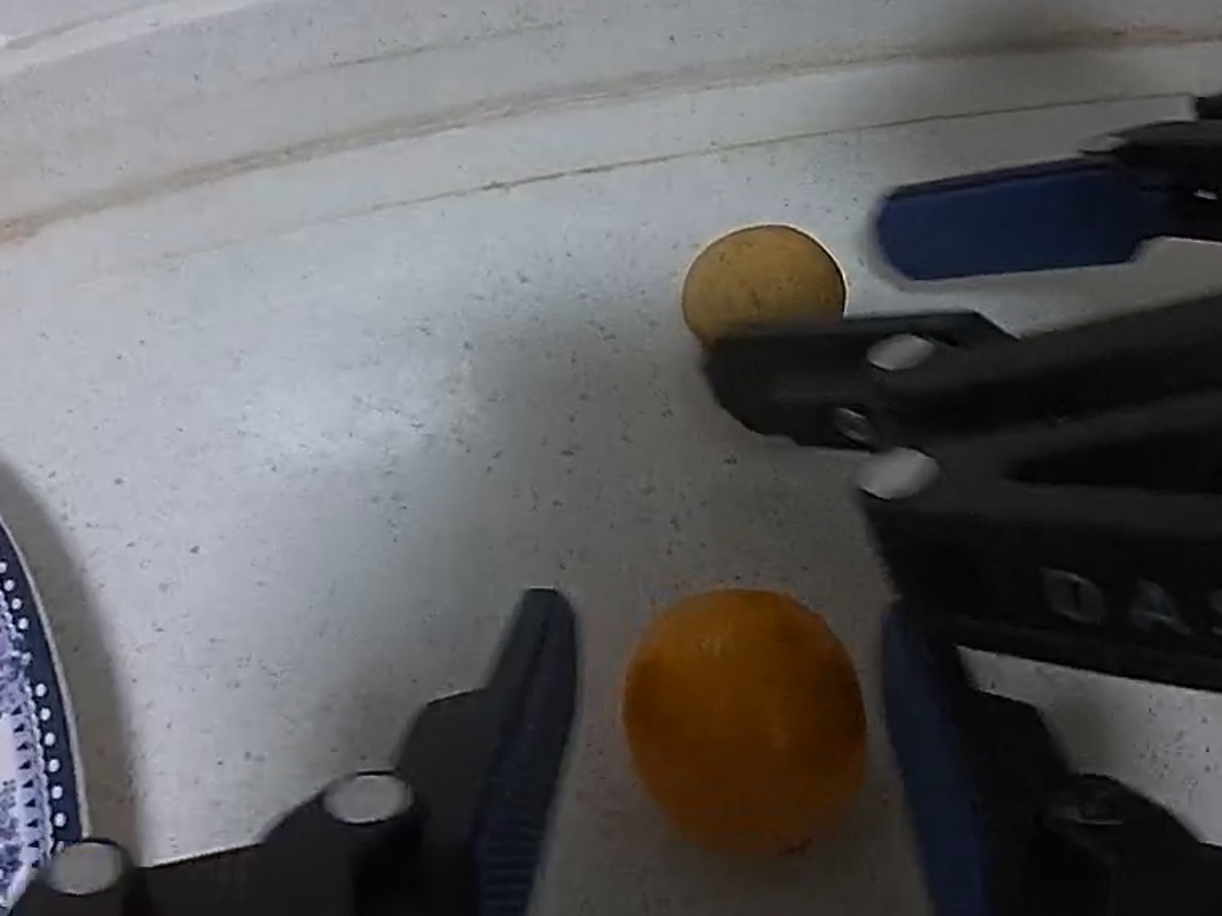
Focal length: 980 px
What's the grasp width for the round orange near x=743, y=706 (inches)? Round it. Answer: Approximately 1 in.
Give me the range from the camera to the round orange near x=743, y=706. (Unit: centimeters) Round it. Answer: Approximately 11 cm.
